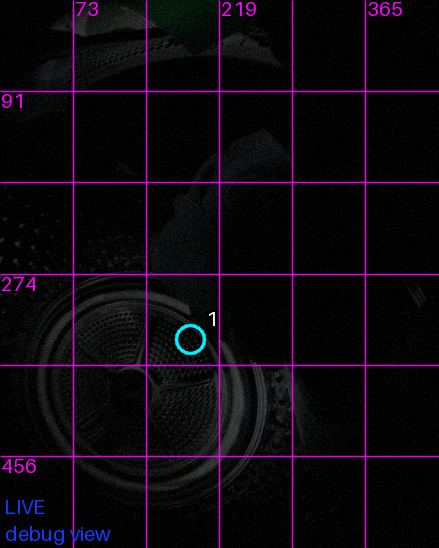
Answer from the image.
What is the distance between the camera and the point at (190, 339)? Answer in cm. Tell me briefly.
Approximately 28.5 cm.

